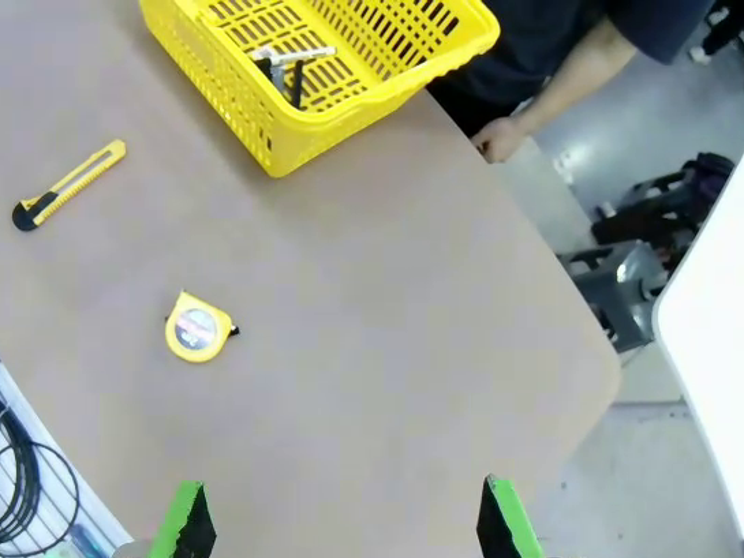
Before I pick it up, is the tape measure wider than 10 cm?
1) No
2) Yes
1
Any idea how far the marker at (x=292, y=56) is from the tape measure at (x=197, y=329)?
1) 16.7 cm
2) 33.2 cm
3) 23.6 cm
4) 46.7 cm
2
